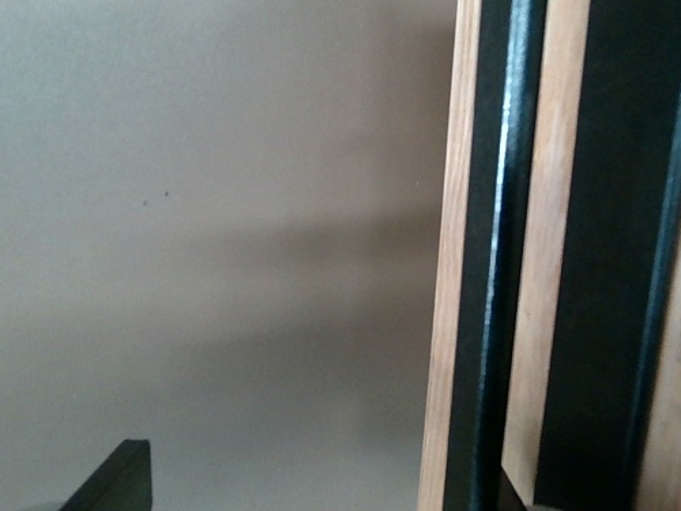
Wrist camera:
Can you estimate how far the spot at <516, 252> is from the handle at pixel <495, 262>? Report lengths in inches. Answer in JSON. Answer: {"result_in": 0.2}
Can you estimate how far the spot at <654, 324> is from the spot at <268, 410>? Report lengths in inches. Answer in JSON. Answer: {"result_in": 12.3}
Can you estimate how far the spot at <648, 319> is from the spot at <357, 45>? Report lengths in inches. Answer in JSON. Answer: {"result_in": 10.7}
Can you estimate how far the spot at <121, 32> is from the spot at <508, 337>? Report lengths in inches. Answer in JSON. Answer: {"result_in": 11.2}
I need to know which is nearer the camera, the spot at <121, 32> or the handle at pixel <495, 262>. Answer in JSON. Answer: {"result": "handle at pixel <495, 262>"}
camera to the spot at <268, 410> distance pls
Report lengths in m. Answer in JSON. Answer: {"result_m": 0.379}
